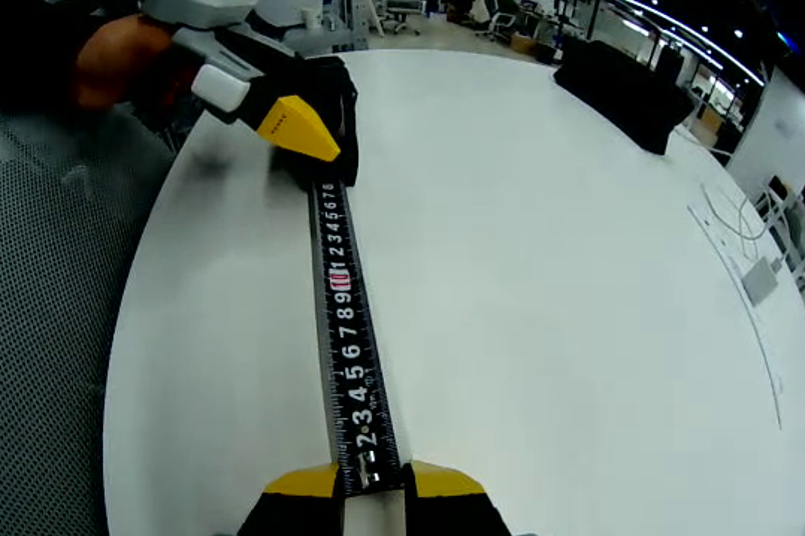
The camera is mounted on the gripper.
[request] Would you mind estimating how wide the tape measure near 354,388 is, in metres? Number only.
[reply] 0.025
